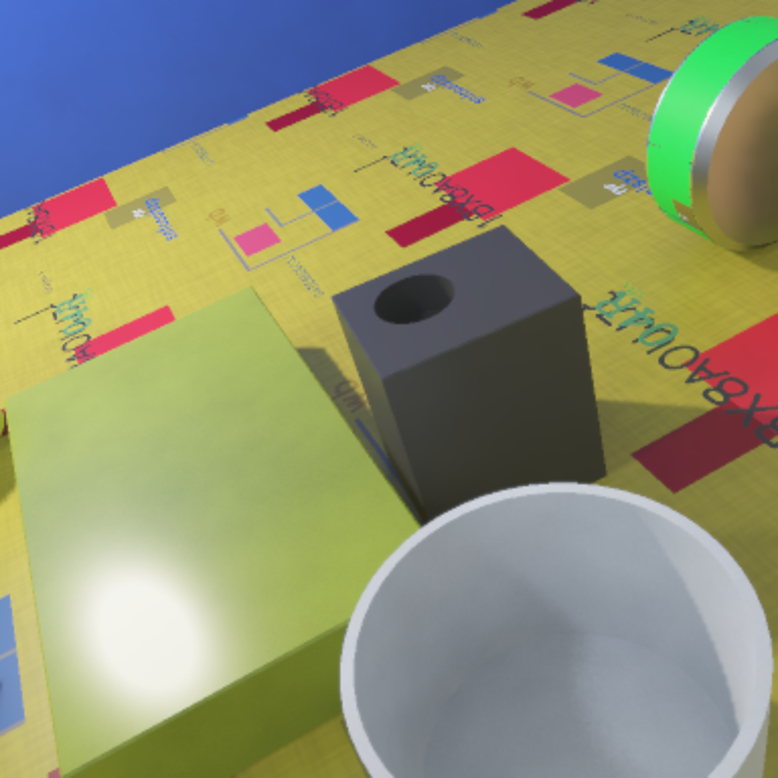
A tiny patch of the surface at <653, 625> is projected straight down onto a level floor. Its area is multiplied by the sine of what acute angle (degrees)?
3
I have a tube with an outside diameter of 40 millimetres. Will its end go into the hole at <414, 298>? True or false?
false
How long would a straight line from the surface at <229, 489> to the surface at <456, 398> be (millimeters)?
82
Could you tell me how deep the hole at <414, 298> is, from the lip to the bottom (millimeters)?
14
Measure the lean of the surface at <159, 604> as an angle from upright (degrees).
90
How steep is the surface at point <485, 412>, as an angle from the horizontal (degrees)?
90
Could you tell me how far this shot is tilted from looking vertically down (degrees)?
52
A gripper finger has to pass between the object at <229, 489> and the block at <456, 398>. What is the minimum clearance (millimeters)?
7
